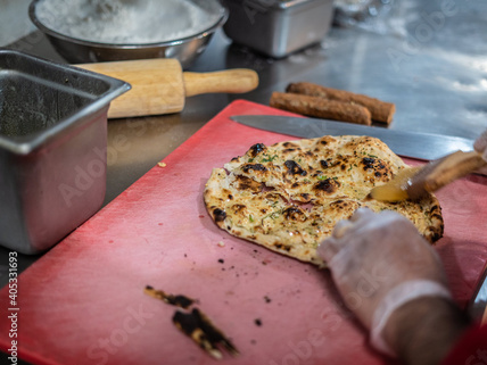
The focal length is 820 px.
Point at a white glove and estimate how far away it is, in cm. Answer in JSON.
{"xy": [381, 267], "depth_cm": 70.9}
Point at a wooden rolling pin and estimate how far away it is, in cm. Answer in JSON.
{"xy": [167, 84], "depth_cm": 97.5}
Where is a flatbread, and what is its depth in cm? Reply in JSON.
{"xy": [308, 192], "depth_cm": 86.7}
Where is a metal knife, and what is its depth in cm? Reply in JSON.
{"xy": [387, 135], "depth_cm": 97.6}
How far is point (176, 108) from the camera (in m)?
1.006
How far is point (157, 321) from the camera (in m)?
0.721
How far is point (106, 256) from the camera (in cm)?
77.5
